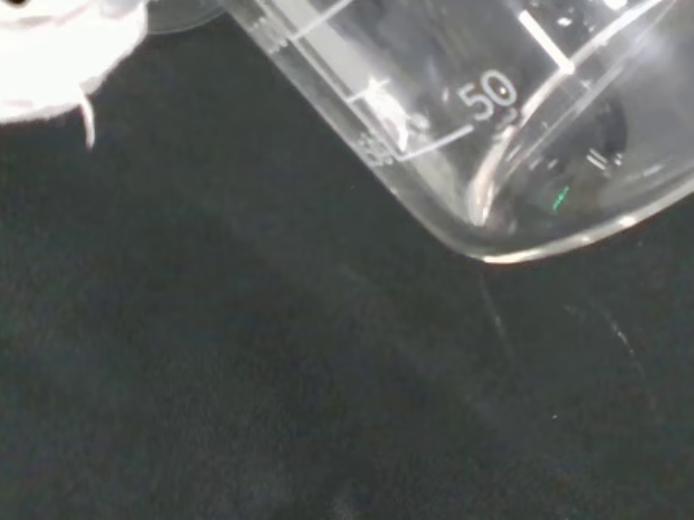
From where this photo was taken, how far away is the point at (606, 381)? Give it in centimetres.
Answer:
About 25.6 cm.
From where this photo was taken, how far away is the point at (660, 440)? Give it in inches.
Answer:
About 10.1 in.
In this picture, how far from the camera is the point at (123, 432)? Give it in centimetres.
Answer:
About 23.3 cm.
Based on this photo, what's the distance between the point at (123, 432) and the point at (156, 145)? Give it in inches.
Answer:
About 2.9 in.
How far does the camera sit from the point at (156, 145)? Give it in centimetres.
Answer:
About 24.4 cm.
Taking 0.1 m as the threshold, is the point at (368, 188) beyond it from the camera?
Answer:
Yes.
